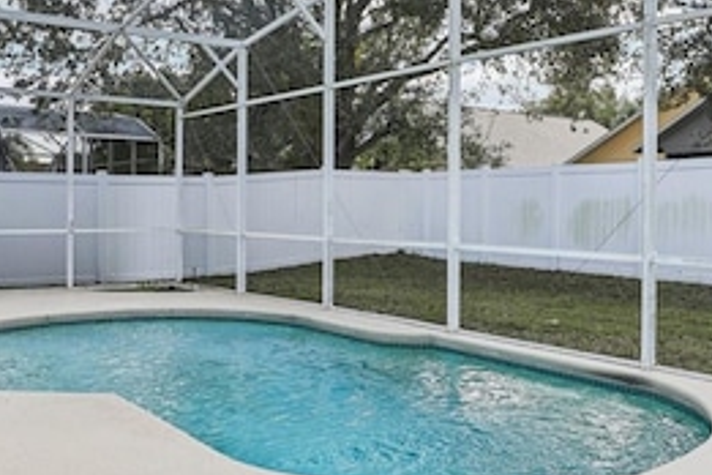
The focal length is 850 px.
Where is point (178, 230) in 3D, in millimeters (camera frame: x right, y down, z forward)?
(-2604, -116, 13342)

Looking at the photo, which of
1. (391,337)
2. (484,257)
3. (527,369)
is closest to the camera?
(527,369)

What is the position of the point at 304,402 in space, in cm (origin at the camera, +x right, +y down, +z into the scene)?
(-38, 132, 700)

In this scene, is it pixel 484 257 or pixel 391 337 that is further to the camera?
pixel 484 257

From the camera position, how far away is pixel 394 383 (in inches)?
293

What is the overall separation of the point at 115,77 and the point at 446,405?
10888 mm

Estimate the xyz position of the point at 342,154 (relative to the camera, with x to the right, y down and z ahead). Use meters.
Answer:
(-0.17, -1.44, 14.82)

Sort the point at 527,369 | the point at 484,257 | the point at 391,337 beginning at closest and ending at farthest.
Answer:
the point at 527,369
the point at 391,337
the point at 484,257

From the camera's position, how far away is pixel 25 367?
8462mm

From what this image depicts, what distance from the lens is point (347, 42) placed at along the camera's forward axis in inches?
549

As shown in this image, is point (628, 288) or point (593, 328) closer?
point (593, 328)

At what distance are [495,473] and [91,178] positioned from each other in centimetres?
1046

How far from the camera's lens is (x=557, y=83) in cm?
1402

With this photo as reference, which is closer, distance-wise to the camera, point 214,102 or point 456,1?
point 456,1

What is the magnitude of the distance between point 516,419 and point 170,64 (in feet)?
33.9

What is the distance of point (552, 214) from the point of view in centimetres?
1210

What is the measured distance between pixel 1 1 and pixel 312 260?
6300 millimetres

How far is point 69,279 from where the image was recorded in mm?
13279

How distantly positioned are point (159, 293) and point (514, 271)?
531cm

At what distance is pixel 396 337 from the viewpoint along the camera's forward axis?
8.60 metres

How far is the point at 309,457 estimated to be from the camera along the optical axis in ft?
18.1

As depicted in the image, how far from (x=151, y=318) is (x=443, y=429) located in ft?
18.9

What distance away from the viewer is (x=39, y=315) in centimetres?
1032
